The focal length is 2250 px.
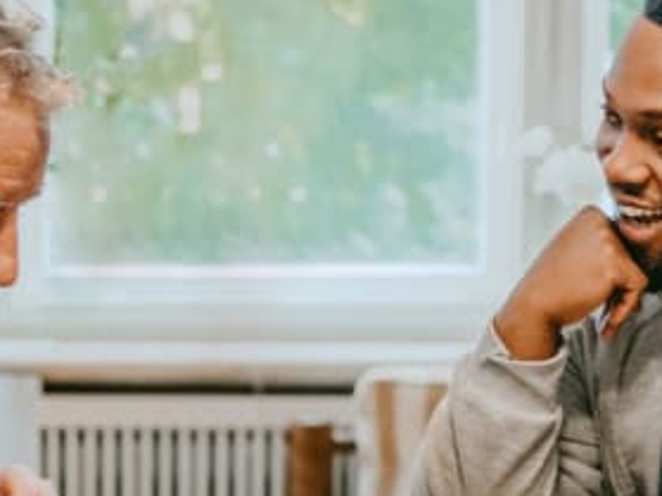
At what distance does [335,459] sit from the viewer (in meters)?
3.85

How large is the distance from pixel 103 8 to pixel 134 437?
30.7 inches

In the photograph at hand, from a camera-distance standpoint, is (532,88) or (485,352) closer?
(485,352)

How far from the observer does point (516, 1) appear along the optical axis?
13.5 feet

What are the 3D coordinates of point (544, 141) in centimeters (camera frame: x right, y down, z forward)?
(37, -19, 393)

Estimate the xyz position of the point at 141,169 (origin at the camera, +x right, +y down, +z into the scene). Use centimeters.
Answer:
(-35, -14, 414)

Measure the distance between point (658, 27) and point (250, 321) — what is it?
223 centimetres

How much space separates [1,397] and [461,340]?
0.85 meters

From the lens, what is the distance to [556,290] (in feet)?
6.76

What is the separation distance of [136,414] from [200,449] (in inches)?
5.1

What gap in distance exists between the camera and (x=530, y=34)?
4.10 m

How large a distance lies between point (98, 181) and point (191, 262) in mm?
227

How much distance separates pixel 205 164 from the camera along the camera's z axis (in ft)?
13.6

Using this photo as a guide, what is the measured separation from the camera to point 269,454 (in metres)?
3.98

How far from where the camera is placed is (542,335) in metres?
2.07

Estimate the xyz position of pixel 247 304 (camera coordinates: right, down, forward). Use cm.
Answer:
(-15, 10, 413)

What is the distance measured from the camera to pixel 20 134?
1625mm

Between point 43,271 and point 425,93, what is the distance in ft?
2.56

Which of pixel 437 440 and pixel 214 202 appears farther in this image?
pixel 214 202

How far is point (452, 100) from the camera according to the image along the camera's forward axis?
4.19 m

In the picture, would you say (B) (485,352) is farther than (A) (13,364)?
No
